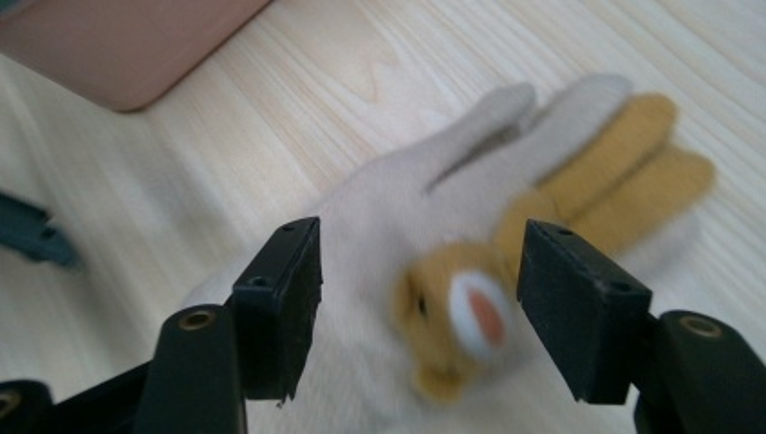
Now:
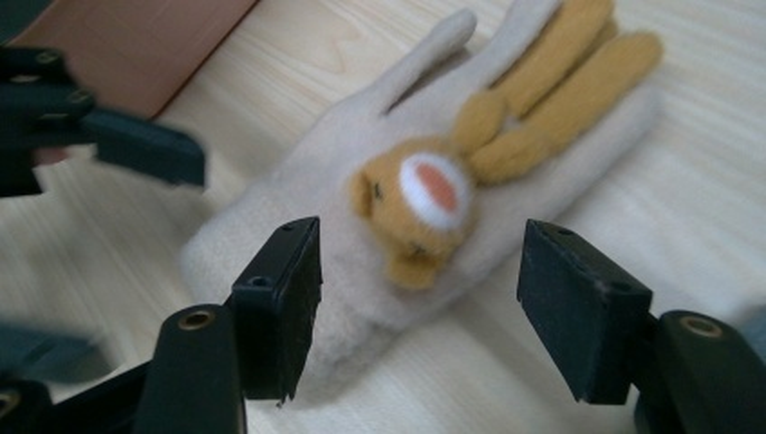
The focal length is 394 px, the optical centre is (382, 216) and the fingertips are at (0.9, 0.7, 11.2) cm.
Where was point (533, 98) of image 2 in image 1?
[581, 205]
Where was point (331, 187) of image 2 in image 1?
[364, 271]
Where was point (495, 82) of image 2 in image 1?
[546, 178]
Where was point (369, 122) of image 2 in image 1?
[410, 198]
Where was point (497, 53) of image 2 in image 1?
[552, 145]
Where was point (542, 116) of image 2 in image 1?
[587, 224]
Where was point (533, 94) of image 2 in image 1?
[582, 201]
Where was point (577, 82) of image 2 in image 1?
[625, 196]
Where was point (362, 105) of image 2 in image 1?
[403, 176]
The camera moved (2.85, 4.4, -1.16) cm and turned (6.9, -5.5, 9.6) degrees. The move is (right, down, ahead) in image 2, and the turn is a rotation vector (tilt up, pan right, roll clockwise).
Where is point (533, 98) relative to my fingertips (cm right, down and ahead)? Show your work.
In image 1: (581, 205)
Lens distortion: small
Without the rotation = (581, 205) rotated by (-6.9, 5.5, -9.6) degrees = (630, 215)
Shift in y = 215 − 98 = 117 px
Pixels from centre = 215 − 216 = -1 px
Depth = (focal length × move down − pixels from centre × move ahead) / shift = (394 × 4.4 − (-1) × (-1.16)) / 117 = (1733.6 − 1.16) / 117 = 1732.44 / 117 = 14.8 cm
Right of the camera = (x − centre x) × depth / focal length = (533 − 382) × 14.8 / 394 = 5.7 cm
Down from the camera = (y − centre y) × depth / focal length = (98 − 216) × 14.8 / 394 = -4.4 cm
Offset = (right, down, depth) − fingertips = (5.7, -4.4, 14.8) − (0.9, 0.7, 11.2) = (4.8, -5.1, 3.6) cm
Between the fingers? no
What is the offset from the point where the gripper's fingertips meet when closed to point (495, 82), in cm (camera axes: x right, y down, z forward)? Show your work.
In image 1: (546, 178)
Lens distortion: small
Without the rotation = (546, 178) rotated by (-6.9, 5.5, -9.6) degrees = (585, 194)
Shift in y = 194 − 82 = 112 px
Pixels from centre = 194 − 216 = -22 px
Depth = (focal length × move down − pixels from centre × move ahead) / shift = (394 × 4.4 − (-22) × (-1.16)) / 112 = (1733.6 − 25.52) / 112 = 1708.08 / 112 = 15.3 cm
Right of the camera = (x − centre x) × depth / focal length = (495 − 382) × 15.3 / 394 = 4.4 cm
Down from the camera = (y − centre y) × depth / focal length = (82 − 216) × 15.3 / 394 = -5.2 cm
Offset = (right, down, depth) − fingertips = (4.4, -5.2, 15.3) − (0.9, 0.7, 11.2) = (3.5, -5.9, 4.1) cm
Between the fingers? no
